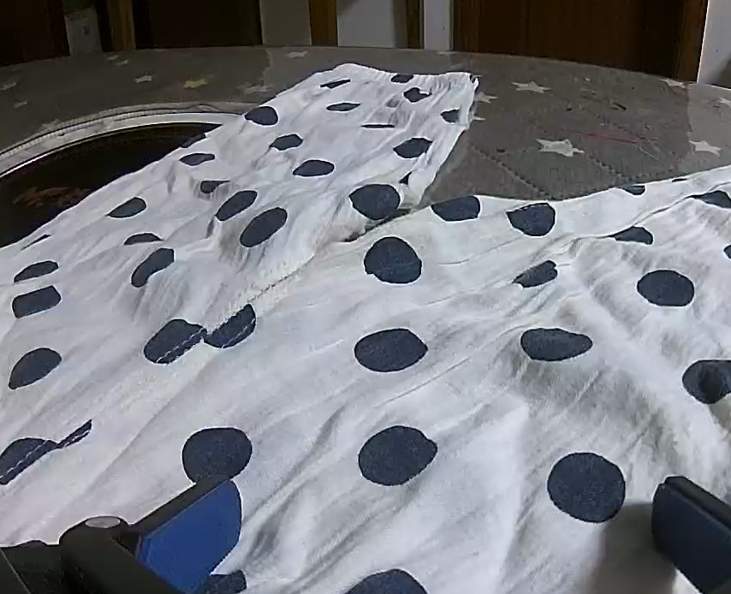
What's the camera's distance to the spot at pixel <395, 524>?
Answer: The spot at pixel <395, 524> lies at roughly 14.1 centimetres from the camera.
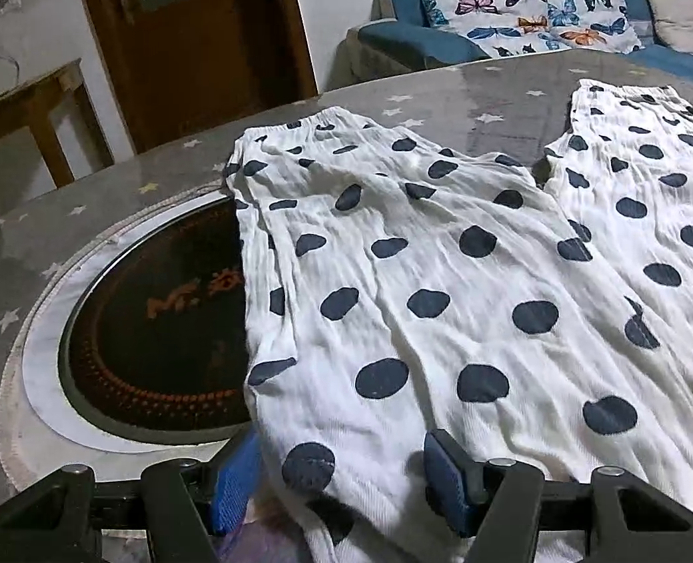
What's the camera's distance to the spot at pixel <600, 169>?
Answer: The spot at pixel <600, 169> lies at roughly 30.2 centimetres from the camera.
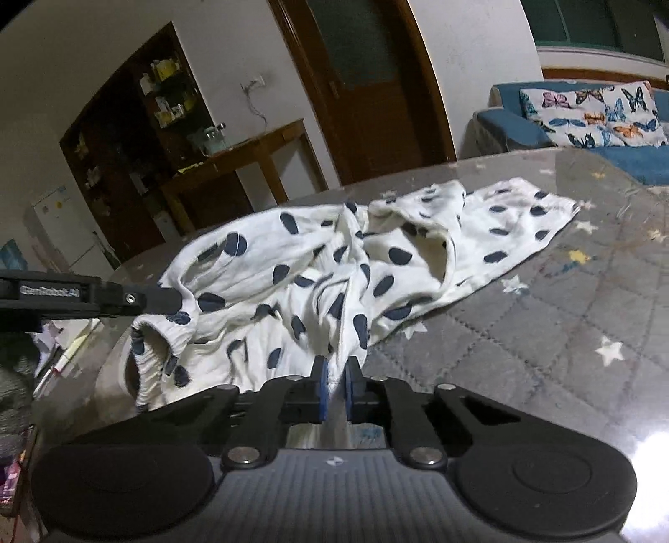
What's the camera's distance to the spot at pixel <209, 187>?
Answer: The spot at pixel <209, 187> lies at roughly 243.3 centimetres from the camera.
